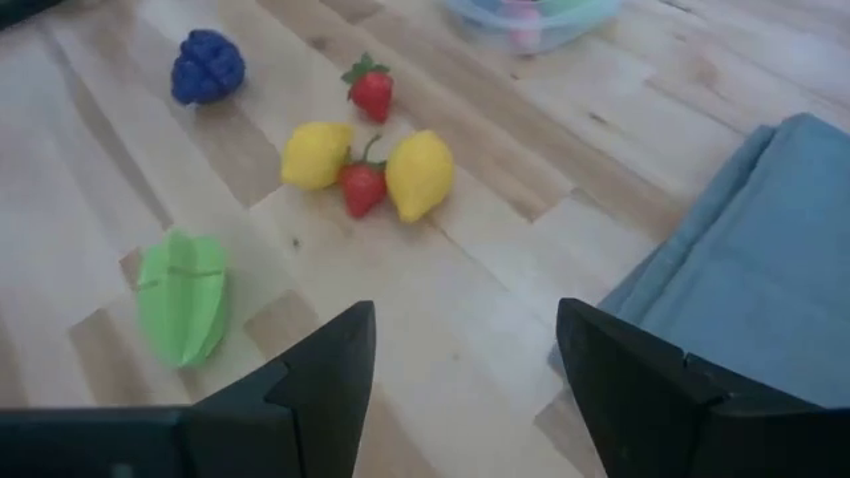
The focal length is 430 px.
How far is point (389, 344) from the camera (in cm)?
24.7
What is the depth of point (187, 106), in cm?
36.8
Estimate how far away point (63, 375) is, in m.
0.257
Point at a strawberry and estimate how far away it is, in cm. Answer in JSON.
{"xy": [369, 92], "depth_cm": 31.9}
